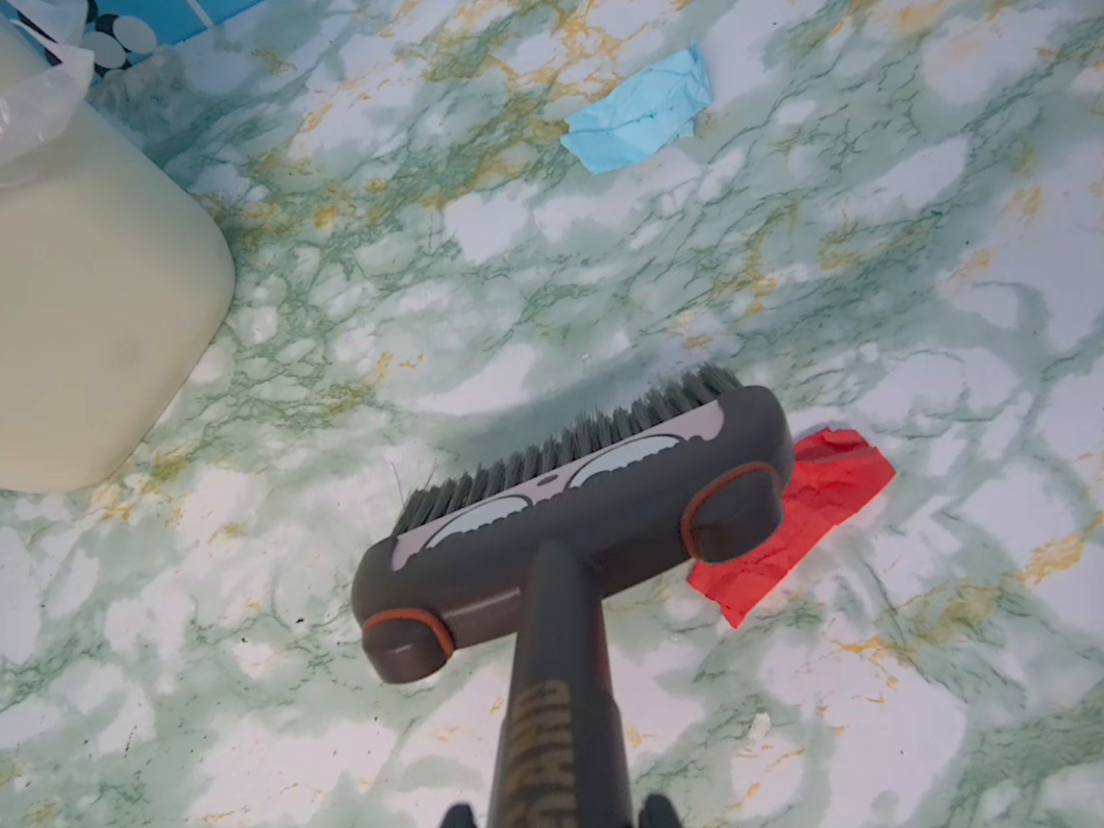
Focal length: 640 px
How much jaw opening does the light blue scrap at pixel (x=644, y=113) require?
1.5 inches

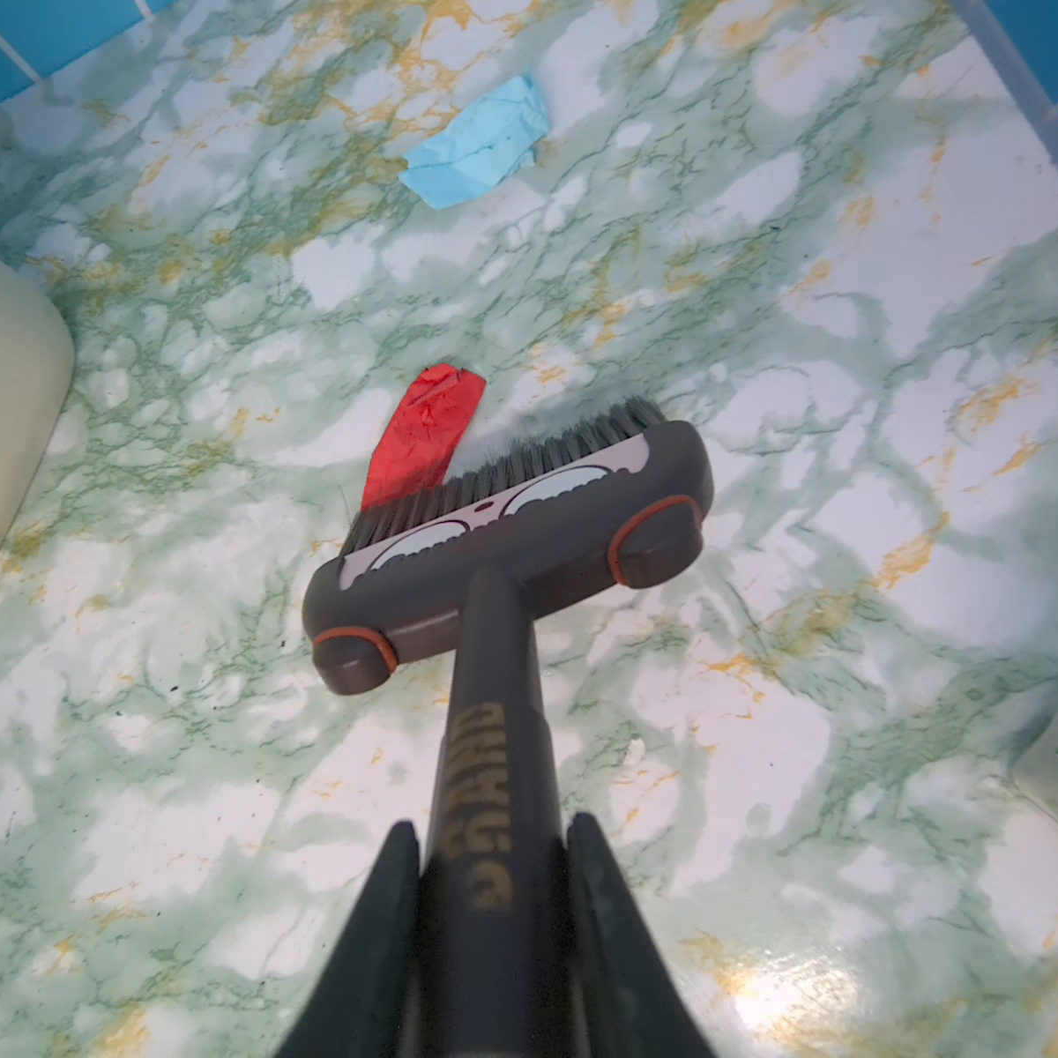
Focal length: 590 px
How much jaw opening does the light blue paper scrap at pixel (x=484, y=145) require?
1.5 inches

